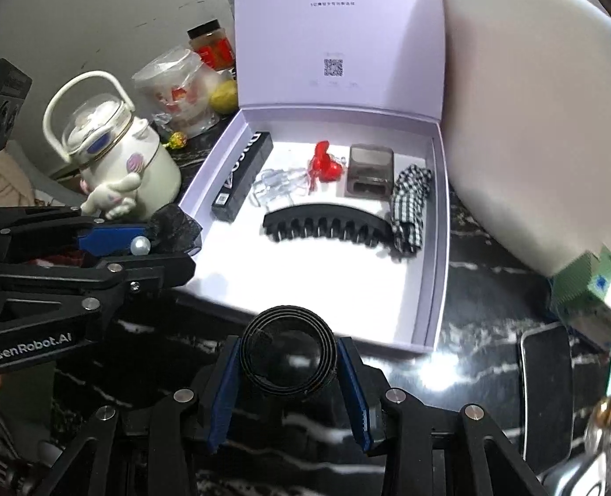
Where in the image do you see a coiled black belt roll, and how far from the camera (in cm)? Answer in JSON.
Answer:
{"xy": [289, 354], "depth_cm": 20.7}

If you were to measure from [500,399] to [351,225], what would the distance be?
0.678 feet

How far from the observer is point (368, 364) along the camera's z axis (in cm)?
19.5

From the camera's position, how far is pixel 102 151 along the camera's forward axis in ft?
0.633

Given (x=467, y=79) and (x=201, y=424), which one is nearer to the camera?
(x=201, y=424)

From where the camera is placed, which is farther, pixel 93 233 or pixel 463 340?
pixel 463 340

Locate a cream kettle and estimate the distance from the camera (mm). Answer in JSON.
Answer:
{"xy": [119, 161], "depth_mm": 210}

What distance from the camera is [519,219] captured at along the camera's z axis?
0.191 m

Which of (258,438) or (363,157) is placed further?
(363,157)

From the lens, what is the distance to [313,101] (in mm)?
262

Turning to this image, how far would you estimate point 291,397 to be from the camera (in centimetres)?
9.5

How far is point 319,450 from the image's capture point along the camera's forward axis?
0.166m

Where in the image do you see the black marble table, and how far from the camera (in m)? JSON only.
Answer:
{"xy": [482, 373], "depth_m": 0.173}

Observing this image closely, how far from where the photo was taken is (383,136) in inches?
10.81

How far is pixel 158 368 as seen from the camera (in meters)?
0.214

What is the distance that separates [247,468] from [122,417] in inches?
6.52

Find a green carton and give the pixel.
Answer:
[595, 297]

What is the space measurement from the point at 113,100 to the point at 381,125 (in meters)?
0.280

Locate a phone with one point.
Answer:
(547, 385)

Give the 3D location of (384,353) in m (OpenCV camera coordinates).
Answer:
(0.057, 0.073, 0.176)

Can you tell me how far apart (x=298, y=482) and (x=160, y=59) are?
51.1 centimetres

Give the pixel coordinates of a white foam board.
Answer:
(538, 125)

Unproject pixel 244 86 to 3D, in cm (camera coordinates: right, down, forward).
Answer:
(-6.7, -18.9, 27.0)
